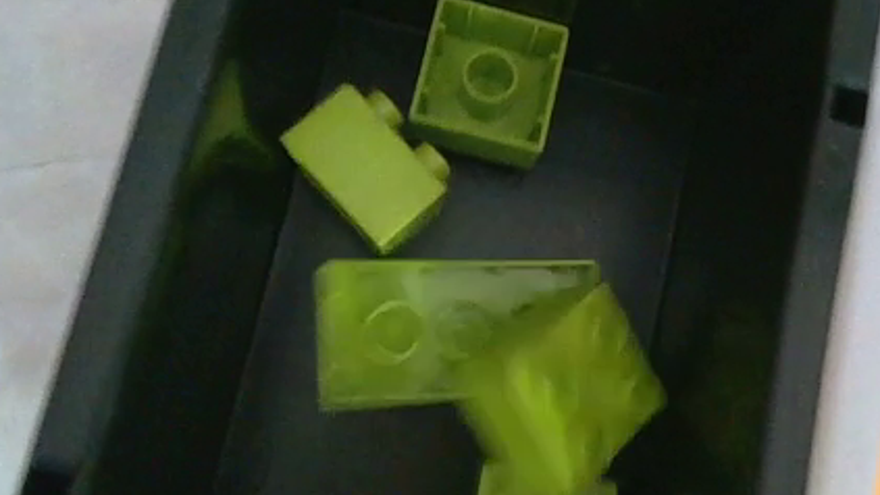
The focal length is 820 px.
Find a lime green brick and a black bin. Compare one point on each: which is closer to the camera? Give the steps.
Lime green brick: at (348, 148), depth ≈ 17.5 cm
Black bin: at (695, 169), depth ≈ 21.0 cm
Depths: 17.5 < 21.0
Answer: lime green brick
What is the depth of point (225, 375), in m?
0.180
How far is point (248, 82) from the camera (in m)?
0.147
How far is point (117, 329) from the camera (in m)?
0.122
